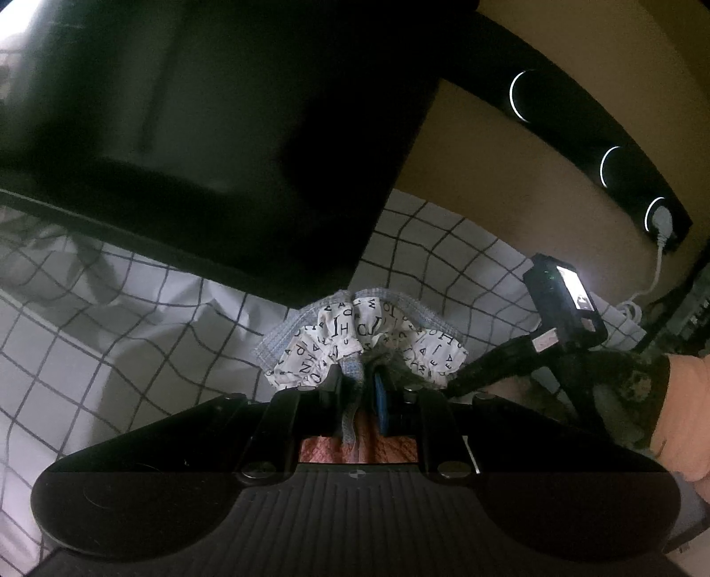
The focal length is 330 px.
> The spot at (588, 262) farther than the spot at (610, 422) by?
20.2 cm
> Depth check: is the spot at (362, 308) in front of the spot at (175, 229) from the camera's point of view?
yep
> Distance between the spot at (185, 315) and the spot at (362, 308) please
22.4 cm
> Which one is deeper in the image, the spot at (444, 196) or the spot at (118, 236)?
the spot at (444, 196)
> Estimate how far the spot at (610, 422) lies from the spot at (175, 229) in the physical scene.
36.1 cm
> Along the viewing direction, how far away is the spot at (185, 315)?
28.0 cm
